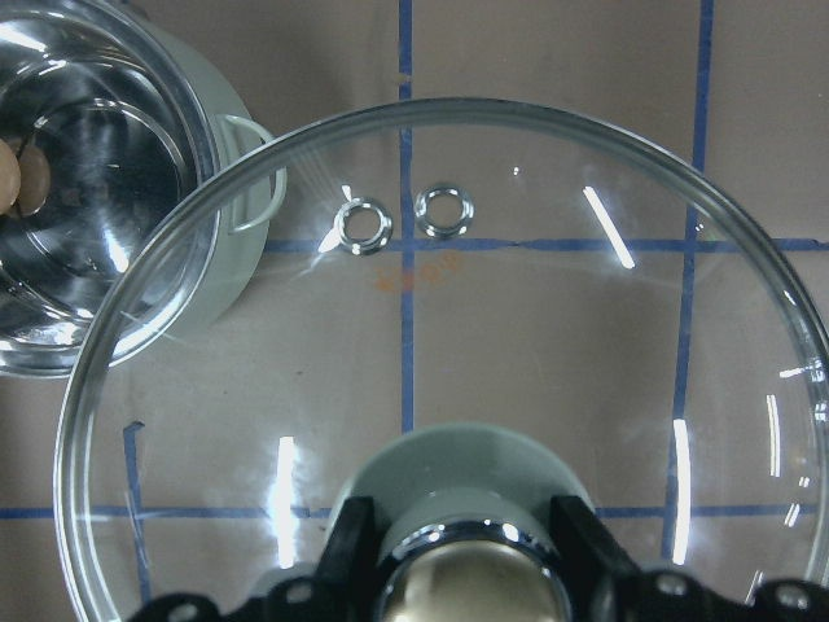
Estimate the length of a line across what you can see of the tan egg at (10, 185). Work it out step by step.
Real size ≈ 4.2 cm
Edge pixels: (10, 148), (10, 209)
Size in pixels = 209 - 148 = 61 px
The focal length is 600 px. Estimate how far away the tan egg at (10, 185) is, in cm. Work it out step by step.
Distance from the camera = focal length × real size / size in pixels = 600 × 4.2 / 61 = 41.3 cm
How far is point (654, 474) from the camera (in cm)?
53.3
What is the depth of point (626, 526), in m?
0.522
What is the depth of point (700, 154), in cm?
48.1
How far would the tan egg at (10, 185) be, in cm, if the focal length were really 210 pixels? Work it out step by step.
Distance from the camera = focal length × real size / size in pixels = 210 × 4.2 / 61 = 14.5 cm
